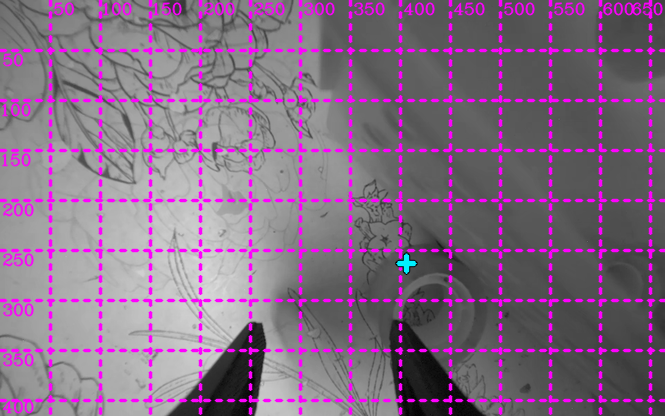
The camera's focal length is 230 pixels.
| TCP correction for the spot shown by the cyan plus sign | 3.6 centimeters right; 1.8 centimeters up |
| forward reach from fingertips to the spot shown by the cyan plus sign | 2.2 centimeters |
